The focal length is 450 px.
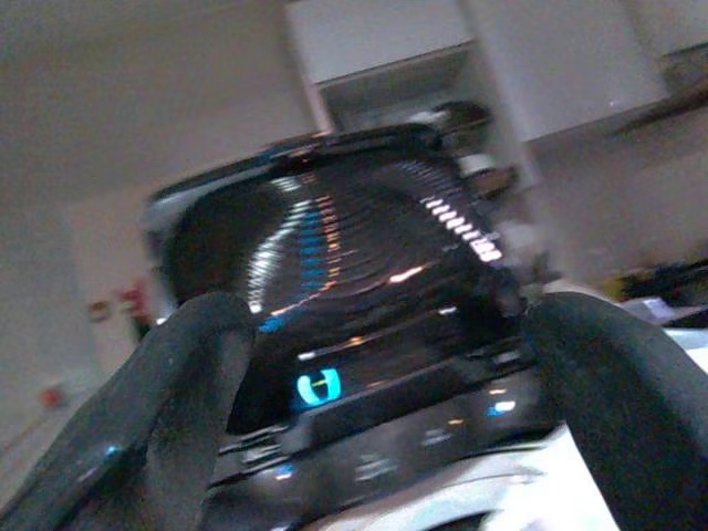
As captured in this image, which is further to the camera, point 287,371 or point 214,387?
point 287,371

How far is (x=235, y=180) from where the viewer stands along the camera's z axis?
64.1 centimetres

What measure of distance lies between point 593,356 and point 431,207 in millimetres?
560

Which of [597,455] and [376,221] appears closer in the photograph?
[597,455]

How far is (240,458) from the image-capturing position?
1.740 feet

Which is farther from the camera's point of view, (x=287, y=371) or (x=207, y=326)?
(x=287, y=371)

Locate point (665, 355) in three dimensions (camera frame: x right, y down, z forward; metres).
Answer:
(0.046, 0.014, 0.067)

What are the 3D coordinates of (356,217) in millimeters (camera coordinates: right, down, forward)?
(-2, -67, 622)

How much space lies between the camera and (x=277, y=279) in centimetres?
58.2

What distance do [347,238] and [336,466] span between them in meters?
0.291

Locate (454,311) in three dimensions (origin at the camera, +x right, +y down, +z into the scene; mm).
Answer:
(127, 60, 592)

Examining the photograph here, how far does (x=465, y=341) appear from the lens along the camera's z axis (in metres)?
0.595

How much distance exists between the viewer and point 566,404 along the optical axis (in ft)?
0.288

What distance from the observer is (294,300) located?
57.4cm

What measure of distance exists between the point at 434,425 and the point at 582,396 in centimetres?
52.6

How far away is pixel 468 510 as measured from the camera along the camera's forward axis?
0.575 m

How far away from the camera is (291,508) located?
525 millimetres

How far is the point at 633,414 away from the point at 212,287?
0.558 metres

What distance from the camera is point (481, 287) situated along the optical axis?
0.598 meters

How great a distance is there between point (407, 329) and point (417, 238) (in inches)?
4.87

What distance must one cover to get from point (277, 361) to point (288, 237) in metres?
0.166
